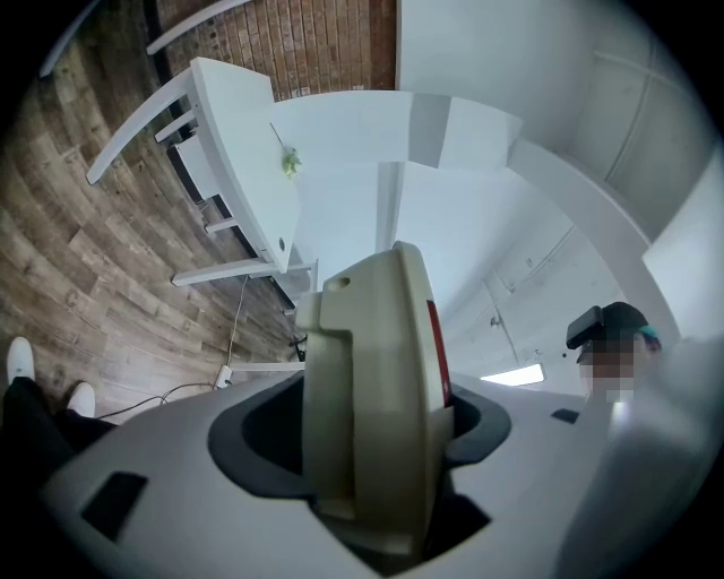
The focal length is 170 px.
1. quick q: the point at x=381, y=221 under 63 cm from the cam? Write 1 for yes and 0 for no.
0
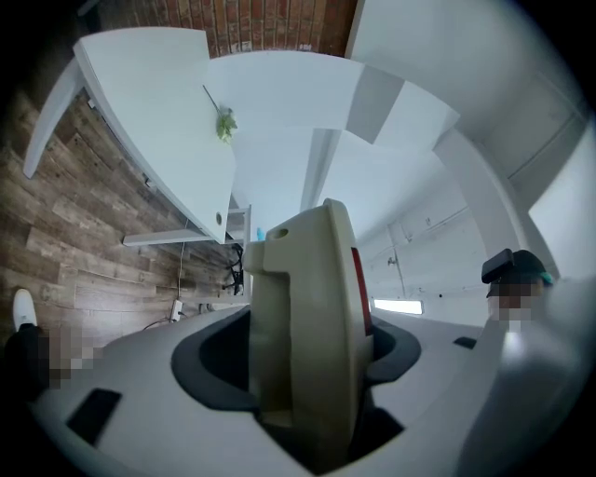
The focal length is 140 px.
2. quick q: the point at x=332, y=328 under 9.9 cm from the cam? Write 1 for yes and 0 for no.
1
